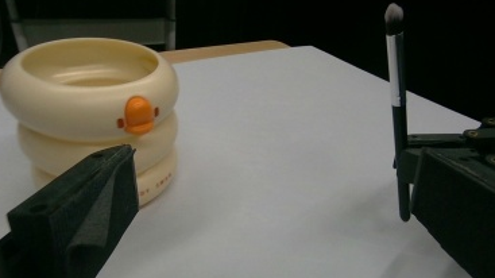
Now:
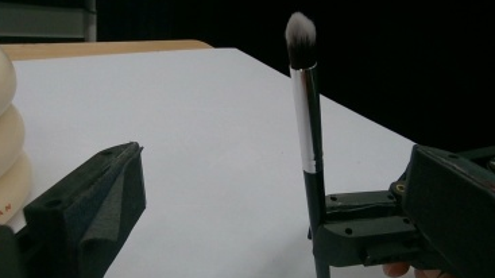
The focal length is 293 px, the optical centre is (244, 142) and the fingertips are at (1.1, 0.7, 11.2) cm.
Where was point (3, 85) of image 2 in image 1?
[175, 91]
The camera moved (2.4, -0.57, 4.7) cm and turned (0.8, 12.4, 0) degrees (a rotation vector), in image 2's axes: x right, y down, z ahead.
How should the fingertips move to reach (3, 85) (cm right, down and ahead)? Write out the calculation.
Same point in image 1: (175, 91)
Lens distortion: small
With the camera's turn undone = (175, 91) rotated by (-0.8, -12.4, 0) degrees = (104, 91)
Shift in x = 104 - 3 = 101 px
Pixels from centre = 104 - 244 = -140 px
Depth = (focal length * move right - pixels from centre * move ahead) / shift = (293 * 2.4 - (-140) * 4.7) / 101 = (703.2 - (-658)) / 101 = 1361.2 / 101 = 13.5 cm
Right of the camera = (x - centre x) * depth / focal length = (3 - 244) * 13.5 / 293 = -11.1 cm
Down from the camera = (y - centre y) * depth / focal length = (85 - 142) * 13.5 / 293 = -2.6 cm
Offset = (right, down, depth) - fingertips = (-11.1, -2.6, 13.5) - (1.1, 0.7, 11.2) = (-12.2, -3.3, 2.3) cm
Between the fingers? no
